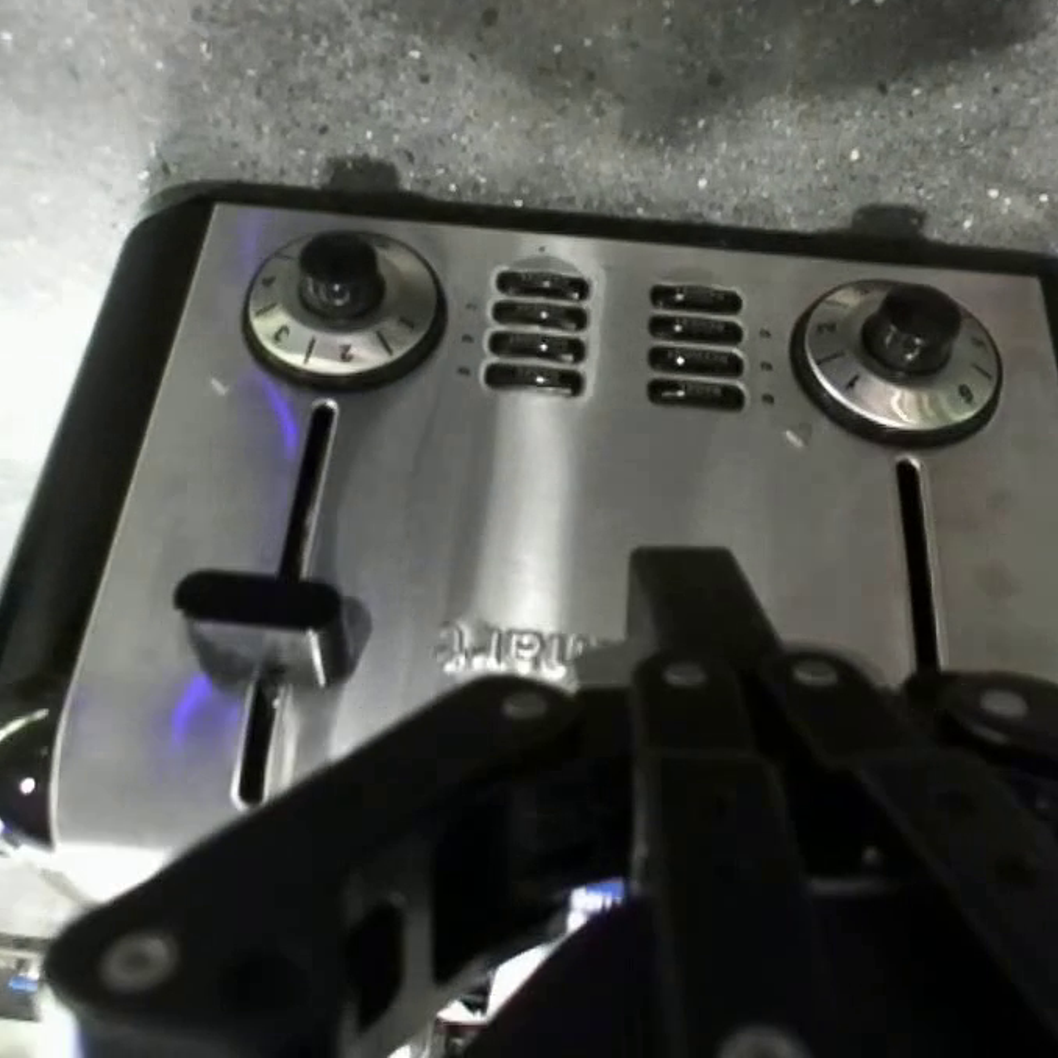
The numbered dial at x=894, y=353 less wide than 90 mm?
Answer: yes
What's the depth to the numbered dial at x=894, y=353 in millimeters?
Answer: 286
